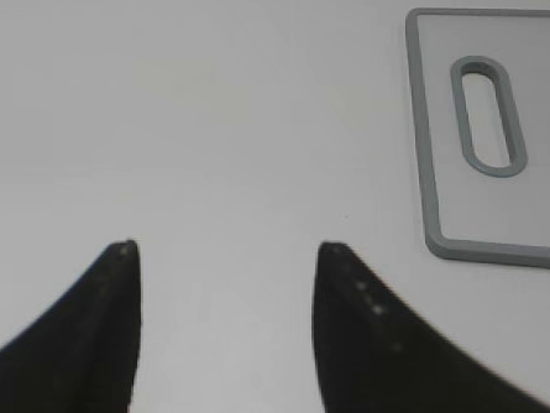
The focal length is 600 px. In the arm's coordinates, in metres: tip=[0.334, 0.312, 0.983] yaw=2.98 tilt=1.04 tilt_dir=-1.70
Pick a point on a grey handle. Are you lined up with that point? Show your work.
Grey handle: pixel (467, 64)
Where the gripper would land if it went straight down: below the image
Offset right in the image ≈ 0.177 m
Offset up in the image ≈ 0.276 m
Image right, in the arm's axes = (cos(yaw), sin(yaw)) = (cos(2.98), sin(2.98)) = (-0.987, 0.161)
Image up, in the arm's axes = (-sin(yaw), cos(yaw)) = (-0.161, -0.987)
Move = offset right × image right + offset up × image up = 0.177 × (-0.987, 0.161) + 0.276 × (-0.161, -0.987) = (-0.219, -0.244) m
Target = tip + move = (0.334, 0.312) + (-0.219, -0.244) = (0.115, 0.068) m
Distance to move = √((-0.219)² + (-0.244)²) = 0.328 m
Lined up (within 0.02 m)? 0.328 ≥ 0.02, so no
